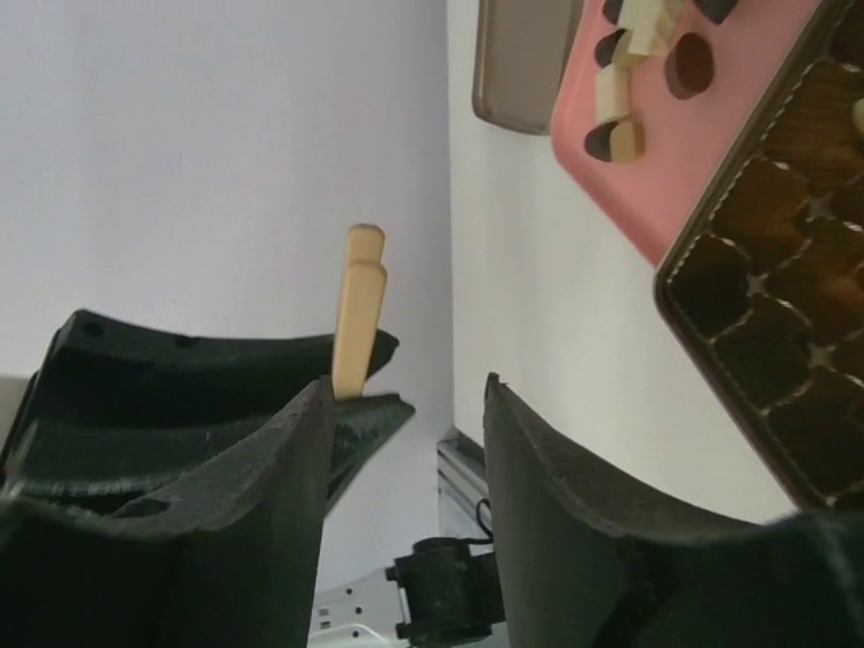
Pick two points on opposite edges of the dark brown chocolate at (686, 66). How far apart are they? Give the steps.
Actual span ~ 2.7 cm
Endpoints: (666, 66), (713, 66)
Span in the image = 713 - 666 = 47 px
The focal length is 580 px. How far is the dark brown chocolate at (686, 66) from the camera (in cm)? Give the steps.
Distance = focal length * actual span / span in the image = 580 * 2.7 / 47 = 33.3 cm
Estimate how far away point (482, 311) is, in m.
0.681
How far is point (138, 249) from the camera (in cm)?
71.4
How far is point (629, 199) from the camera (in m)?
0.414
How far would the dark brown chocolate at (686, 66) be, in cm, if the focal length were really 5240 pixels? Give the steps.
Distance = focal length * actual span / span in the image = 5240 * 2.7 / 47 = 301.0 cm
